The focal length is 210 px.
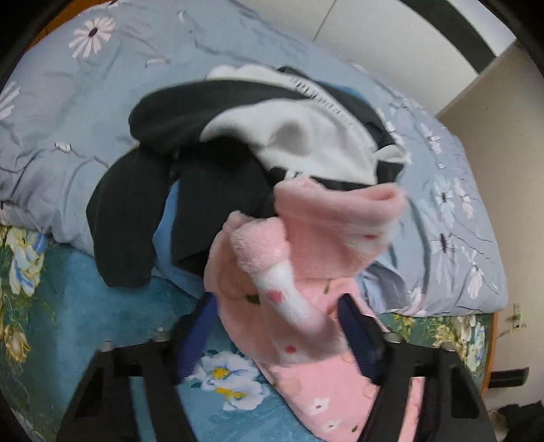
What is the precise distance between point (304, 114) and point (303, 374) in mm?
347

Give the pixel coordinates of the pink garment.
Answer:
[306,252]

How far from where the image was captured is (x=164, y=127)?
16.3cm

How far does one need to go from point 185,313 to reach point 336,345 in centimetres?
22.5

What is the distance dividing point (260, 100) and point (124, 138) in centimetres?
28.7

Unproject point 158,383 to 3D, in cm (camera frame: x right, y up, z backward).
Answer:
(-3.8, -4.9, -4.9)

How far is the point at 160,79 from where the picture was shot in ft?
1.15

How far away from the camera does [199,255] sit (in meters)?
0.20

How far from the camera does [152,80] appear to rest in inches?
13.39

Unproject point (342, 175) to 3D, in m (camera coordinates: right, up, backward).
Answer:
(0.083, 0.074, -0.236)

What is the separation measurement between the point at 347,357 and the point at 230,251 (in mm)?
272

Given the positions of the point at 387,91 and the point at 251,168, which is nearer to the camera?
the point at 251,168

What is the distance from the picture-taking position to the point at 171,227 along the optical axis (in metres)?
0.20

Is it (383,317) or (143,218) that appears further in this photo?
(383,317)

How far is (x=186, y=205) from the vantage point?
19.0cm

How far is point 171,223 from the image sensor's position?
0.20 metres

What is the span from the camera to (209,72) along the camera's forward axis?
15.74 inches
